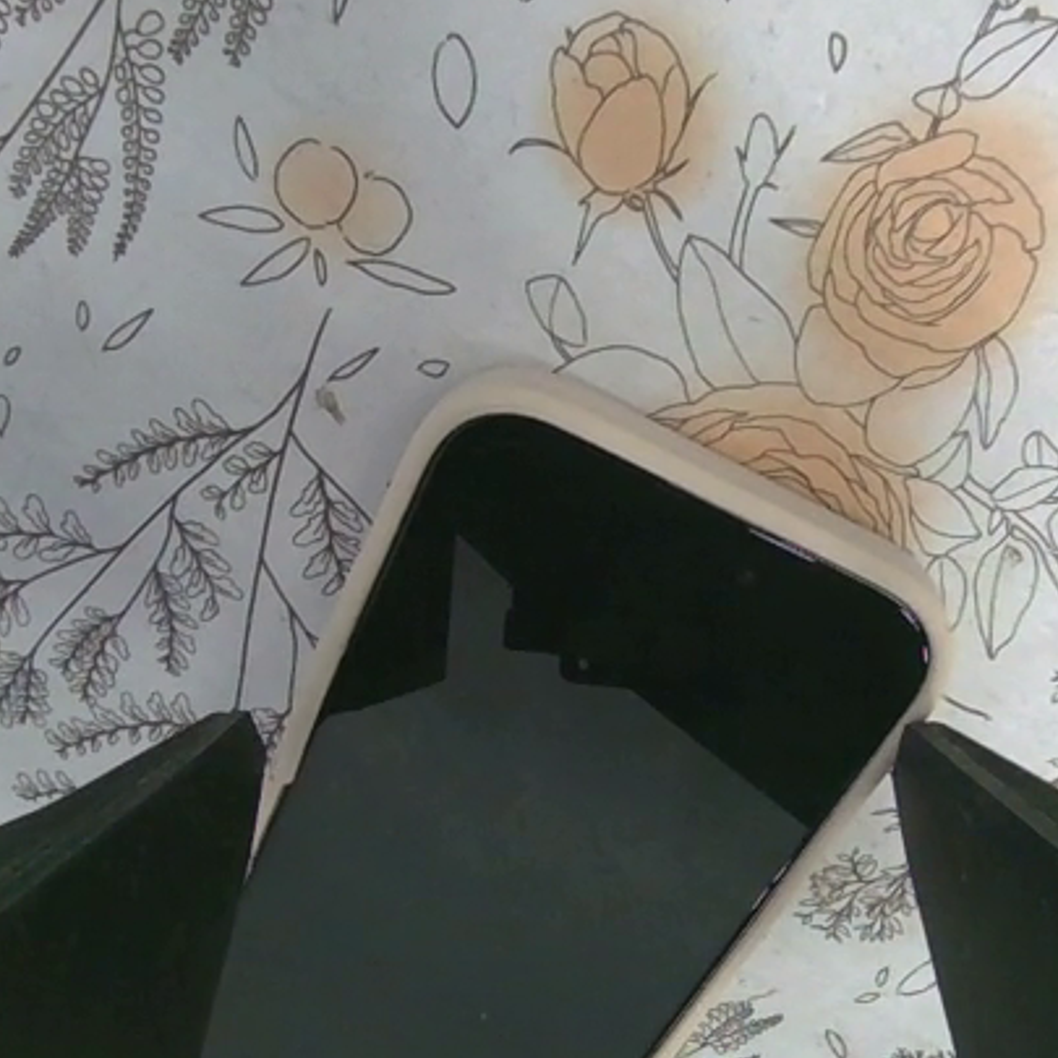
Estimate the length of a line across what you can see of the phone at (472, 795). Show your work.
Physical size: about 7.5 cm
Edges: (294, 706), (754, 936)
Size in pixels = sqrt((754 - 294)^2 + (936 - 706)^2) = 514 px
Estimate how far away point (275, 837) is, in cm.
16.7
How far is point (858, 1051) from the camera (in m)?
0.189
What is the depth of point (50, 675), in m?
0.173
